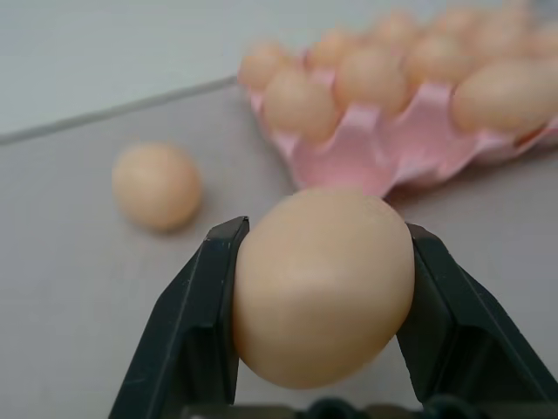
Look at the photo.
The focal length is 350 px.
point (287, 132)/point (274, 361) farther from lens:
point (287, 132)
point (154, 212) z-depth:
16.0 cm
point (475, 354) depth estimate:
6.3 cm
